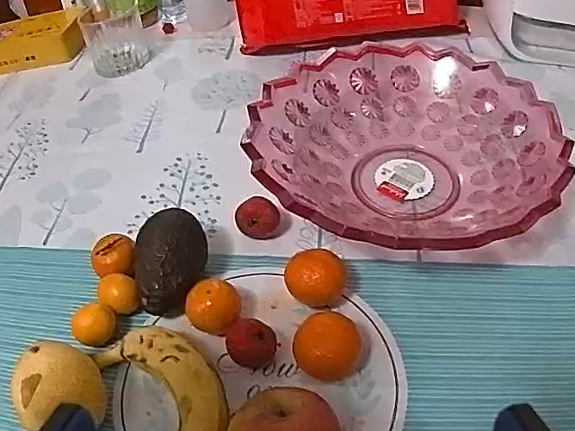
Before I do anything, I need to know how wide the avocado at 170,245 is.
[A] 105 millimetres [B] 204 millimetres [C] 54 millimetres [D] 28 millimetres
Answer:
[C]
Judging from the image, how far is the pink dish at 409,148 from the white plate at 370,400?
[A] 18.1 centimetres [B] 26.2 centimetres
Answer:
[B]
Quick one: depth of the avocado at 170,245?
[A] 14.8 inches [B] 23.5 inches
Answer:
[A]
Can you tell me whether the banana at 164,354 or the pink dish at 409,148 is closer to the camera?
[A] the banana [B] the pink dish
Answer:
[A]
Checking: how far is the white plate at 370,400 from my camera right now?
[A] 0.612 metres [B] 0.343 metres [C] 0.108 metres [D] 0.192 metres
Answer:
[B]
